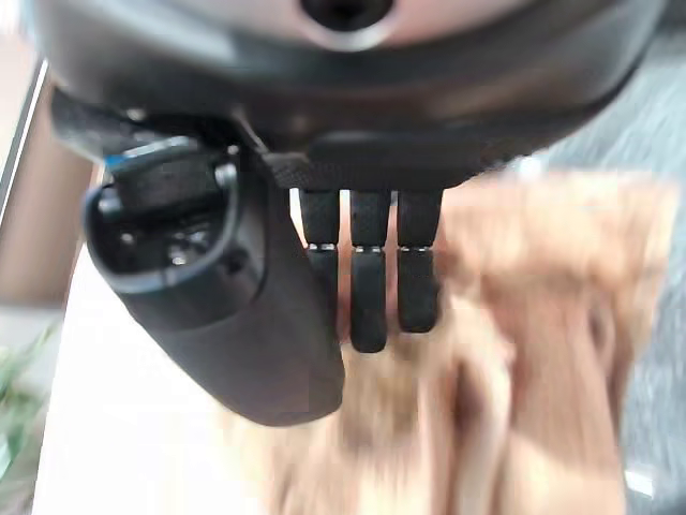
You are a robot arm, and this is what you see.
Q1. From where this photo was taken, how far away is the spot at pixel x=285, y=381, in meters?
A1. 0.09 m

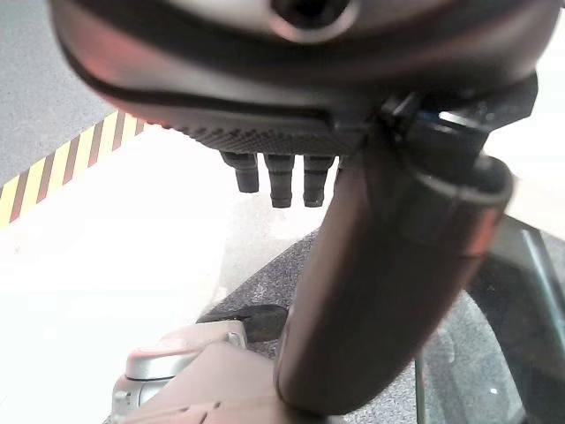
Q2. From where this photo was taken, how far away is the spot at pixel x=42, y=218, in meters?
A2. 0.56 m

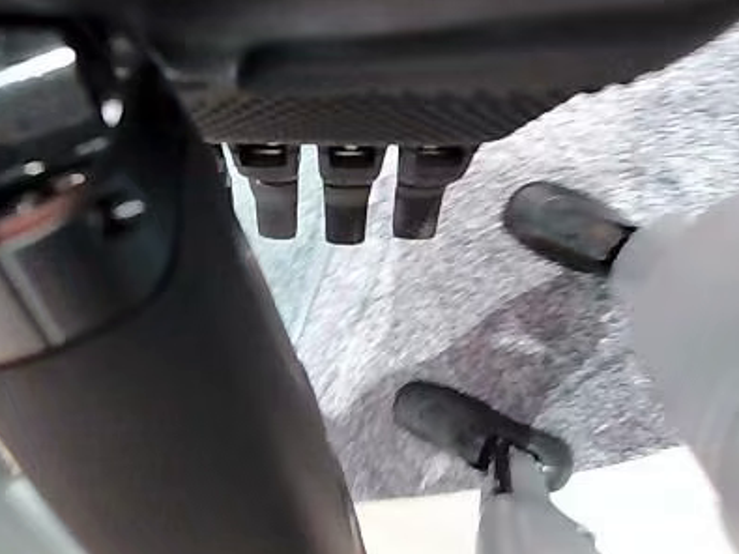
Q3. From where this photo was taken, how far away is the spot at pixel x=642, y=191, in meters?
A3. 0.58 m

